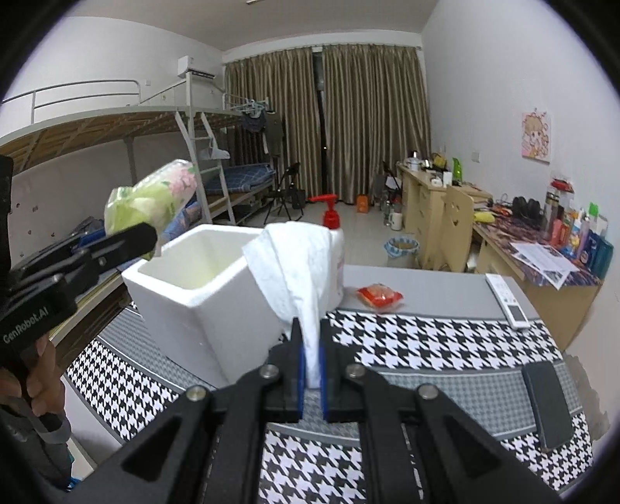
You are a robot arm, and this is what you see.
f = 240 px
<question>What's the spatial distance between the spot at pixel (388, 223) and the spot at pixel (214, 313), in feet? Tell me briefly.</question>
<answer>Somewhere around 9.6 ft.</answer>
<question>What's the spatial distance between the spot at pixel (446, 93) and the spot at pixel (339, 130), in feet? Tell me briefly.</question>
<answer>Somewhere around 5.8 ft.</answer>
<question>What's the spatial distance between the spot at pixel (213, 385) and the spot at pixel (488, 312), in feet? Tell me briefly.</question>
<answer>Somewhere around 1.6 ft.</answer>
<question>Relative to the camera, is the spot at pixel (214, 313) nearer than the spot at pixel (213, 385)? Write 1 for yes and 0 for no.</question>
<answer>1</answer>
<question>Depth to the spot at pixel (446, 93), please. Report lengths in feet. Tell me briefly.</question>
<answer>About 6.5 ft from the camera.</answer>
